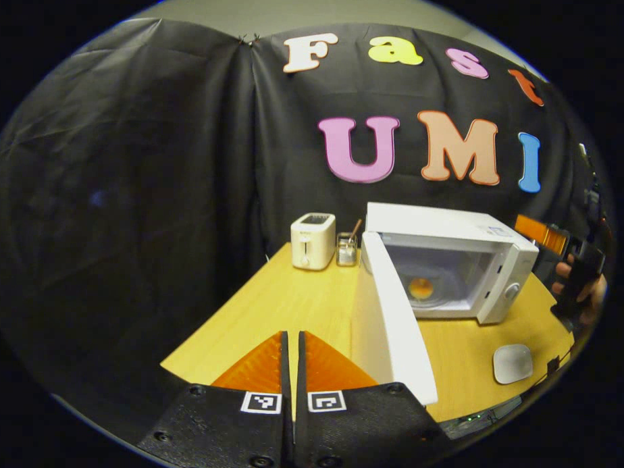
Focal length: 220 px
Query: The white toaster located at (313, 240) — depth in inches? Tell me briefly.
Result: In camera coordinates, the white toaster located at (313, 240) has a depth of 26.0 inches.
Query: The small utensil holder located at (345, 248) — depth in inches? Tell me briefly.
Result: In camera coordinates, the small utensil holder located at (345, 248) has a depth of 29.0 inches.
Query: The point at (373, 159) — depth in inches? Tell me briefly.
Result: In camera coordinates, the point at (373, 159) has a depth of 29.1 inches.
